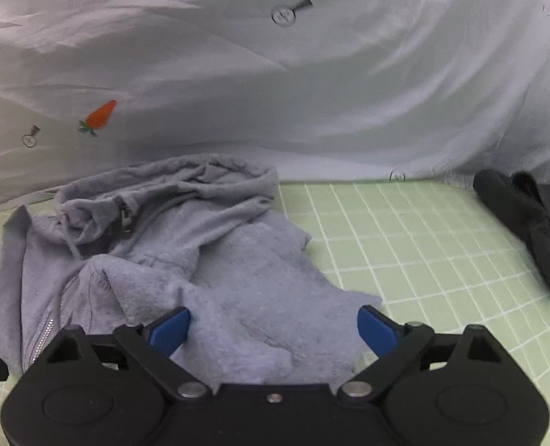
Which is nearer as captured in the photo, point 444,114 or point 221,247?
point 221,247

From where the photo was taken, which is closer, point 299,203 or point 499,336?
point 499,336

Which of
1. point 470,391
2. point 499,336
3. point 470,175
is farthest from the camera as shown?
point 470,175

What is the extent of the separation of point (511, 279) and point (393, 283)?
0.593 feet

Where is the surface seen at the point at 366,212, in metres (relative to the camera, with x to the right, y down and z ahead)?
(0.115, -0.015, 0.342)

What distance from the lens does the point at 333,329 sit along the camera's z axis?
0.670 feet

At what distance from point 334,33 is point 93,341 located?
35.2 cm

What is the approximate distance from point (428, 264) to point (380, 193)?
0.135 meters

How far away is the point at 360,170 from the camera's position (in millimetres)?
391

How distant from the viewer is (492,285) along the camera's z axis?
0.251m

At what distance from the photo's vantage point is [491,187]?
1.141 ft

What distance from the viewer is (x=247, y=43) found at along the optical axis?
10.69 inches

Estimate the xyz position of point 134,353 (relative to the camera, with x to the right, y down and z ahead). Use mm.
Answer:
(-39, 35, 65)

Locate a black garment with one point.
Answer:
(535,223)

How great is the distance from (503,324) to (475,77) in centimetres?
33.4

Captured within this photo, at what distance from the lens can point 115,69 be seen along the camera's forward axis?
10.09 inches

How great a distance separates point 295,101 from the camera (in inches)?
12.92

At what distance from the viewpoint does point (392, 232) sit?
0.314 m
